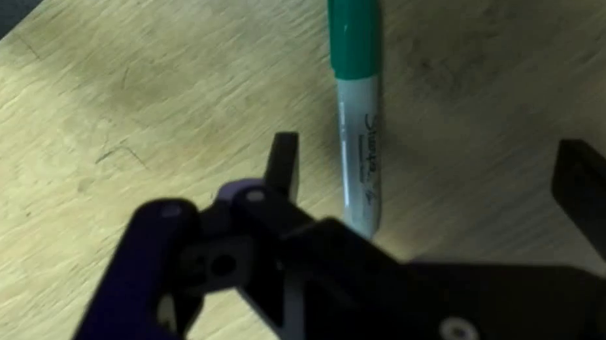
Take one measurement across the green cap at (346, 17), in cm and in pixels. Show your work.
Actual size ≈ 2.2 cm
Opposite edges: (328, 18), (378, 16)
Size in the image = √((378 - 328)² + (18 - 16)²) = 50 px
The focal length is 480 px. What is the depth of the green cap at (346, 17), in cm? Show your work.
Depth = focal length · actual size / size in the image = 480 · 2.2 / 50 = 21.1 cm
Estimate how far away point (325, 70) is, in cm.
22.7
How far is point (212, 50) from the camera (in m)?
0.225
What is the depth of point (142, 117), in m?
0.237
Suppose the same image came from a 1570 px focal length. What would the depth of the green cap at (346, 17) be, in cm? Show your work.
Depth = focal length · actual size / size in the image = 1570 · 2.2 / 50 = 69.1 cm
